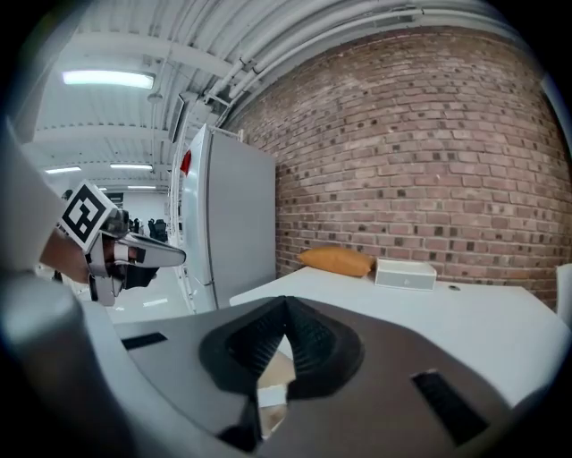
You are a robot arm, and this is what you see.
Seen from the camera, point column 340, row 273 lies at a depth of 24.2 inches.
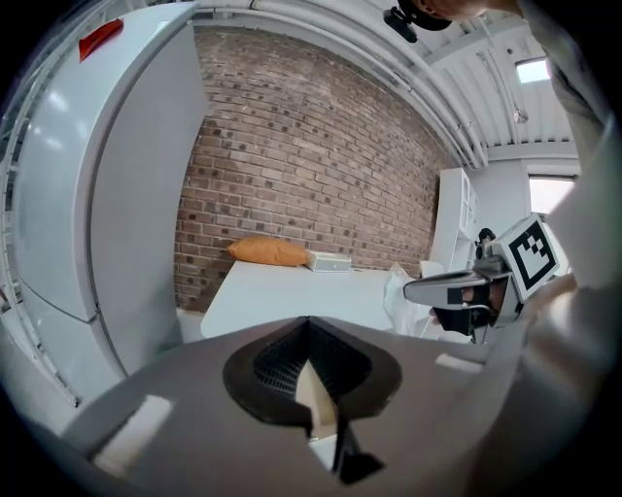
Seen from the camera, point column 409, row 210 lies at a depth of 47.5 inches.
